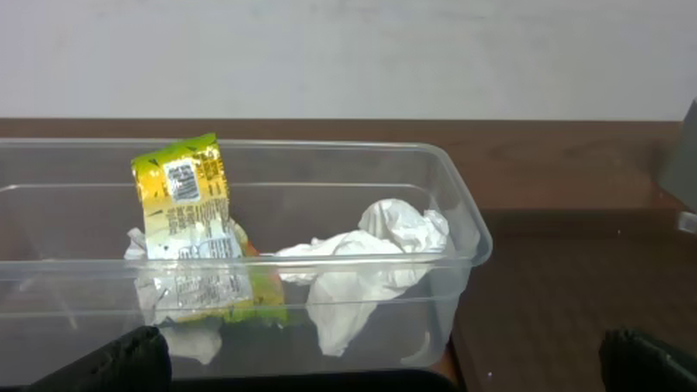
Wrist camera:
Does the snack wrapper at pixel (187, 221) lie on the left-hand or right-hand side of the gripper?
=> left
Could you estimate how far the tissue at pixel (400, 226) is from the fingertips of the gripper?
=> approximately 217 mm
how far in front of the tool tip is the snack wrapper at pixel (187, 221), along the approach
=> approximately 167 mm
